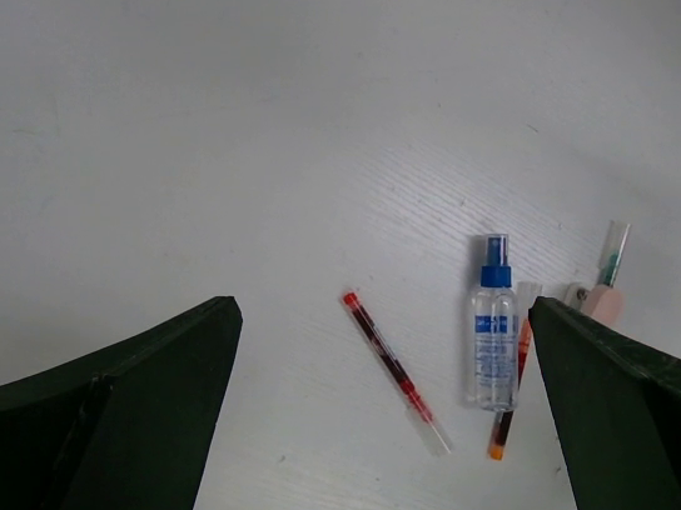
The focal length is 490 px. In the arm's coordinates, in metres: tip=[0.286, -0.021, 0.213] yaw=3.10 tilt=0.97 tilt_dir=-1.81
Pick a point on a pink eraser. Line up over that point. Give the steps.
Pink eraser: pixel (602, 305)
Going straight down, the gripper lands at: (314, 291)
Error right in the picture: about 0.212 m
Error up in the picture: about -0.012 m
Picture right, in the arm's axes = (cos(yaw), sin(yaw)) = (cos(3.10), sin(3.10)) = (-0.999, 0.042)
Picture up, in the arm's axes = (-sin(yaw), cos(yaw)) = (-0.042, -0.999)
Move = error right * picture right + error up * picture up = 0.212 * (-0.999, 0.042) + (-0.012) * (-0.042, -0.999) = (-0.211, 0.021) m
New position = tip + move = (0.286, -0.021) + (-0.211, 0.021) = (0.075, 0.000) m
Distance to move = sqrt((-0.211)^2 + 0.021^2) = 0.212 m
Already lined up (within 0.02 m)? 0.212 >= 0.02, so no
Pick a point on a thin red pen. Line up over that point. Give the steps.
Thin red pen: pixel (352, 301)
Going straight down, the gripper lands at: (314, 291)
Error right in the picture: about 0.026 m
Error up in the picture: about -0.008 m
Picture right, in the arm's axes = (cos(yaw), sin(yaw)) = (cos(3.10), sin(3.10)) = (-0.999, 0.042)
Picture up, in the arm's axes = (-sin(yaw), cos(yaw)) = (-0.042, -0.999)
Move = error right * picture right + error up * picture up = 0.026 * (-0.999, 0.042) + (-0.008) * (-0.042, -0.999) = (-0.026, 0.009) m
New position = tip + move = (0.286, -0.021) + (-0.026, 0.009) = (0.260, -0.012) m
Distance to move = sqrt((-0.026)^2 + 0.009^2) = 0.028 m
Already lined up (within 0.02 m)? 0.028 >= 0.02, so no
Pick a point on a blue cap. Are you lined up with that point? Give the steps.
Blue cap: pixel (496, 271)
Going straight down, the gripper lands at: (314, 291)
Error right in the picture: about 0.130 m
Error up in the picture: about 0.013 m
Picture right, in the arm's axes = (cos(yaw), sin(yaw)) = (cos(3.10), sin(3.10)) = (-0.999, 0.042)
Picture up, in the arm's axes = (-sin(yaw), cos(yaw)) = (-0.042, -0.999)
Move = error right * picture right + error up * picture up = 0.130 * (-0.999, 0.042) + 0.013 * (-0.042, -0.999) = (-0.130, -0.008) m
New position = tip + move = (0.286, -0.021) + (-0.130, -0.008) = (0.156, -0.029) m
Distance to move = sqrt((-0.130)^2 + (-0.008)^2) = 0.130 m
Lined up (within 0.02 m)? 0.130 >= 0.02, so no
